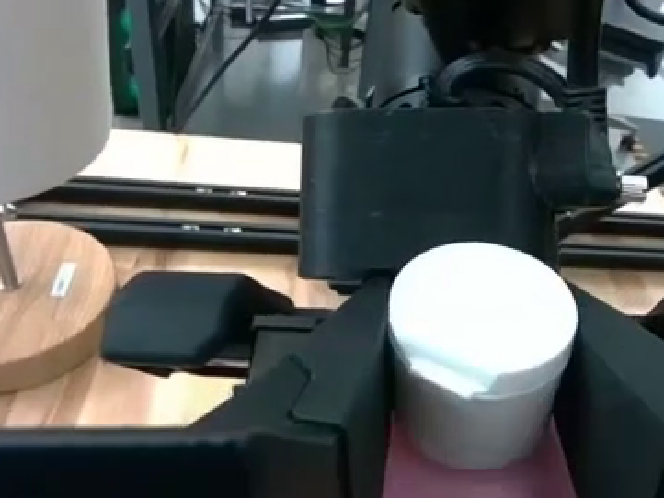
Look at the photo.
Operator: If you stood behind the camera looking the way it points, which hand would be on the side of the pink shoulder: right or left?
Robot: right
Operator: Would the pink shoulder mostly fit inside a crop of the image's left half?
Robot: no
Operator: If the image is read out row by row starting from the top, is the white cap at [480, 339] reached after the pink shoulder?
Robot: no
